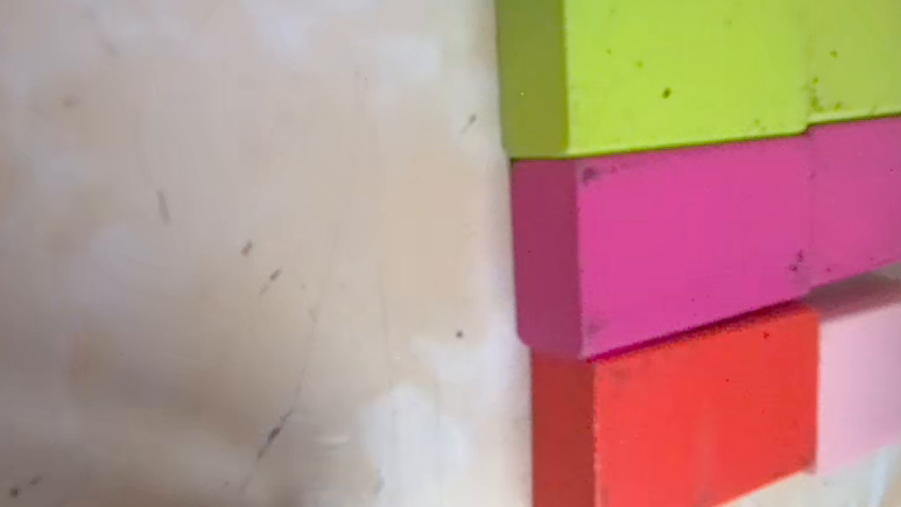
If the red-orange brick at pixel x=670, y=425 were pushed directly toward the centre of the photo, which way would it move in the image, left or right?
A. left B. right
A.
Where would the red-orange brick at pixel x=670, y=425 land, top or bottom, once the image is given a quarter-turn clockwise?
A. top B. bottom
B.
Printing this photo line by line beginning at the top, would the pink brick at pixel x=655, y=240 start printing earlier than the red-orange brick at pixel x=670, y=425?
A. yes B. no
A.
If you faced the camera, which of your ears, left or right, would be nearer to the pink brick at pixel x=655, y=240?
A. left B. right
A.
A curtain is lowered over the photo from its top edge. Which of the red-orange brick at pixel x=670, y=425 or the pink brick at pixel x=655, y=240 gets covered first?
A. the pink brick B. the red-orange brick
A.
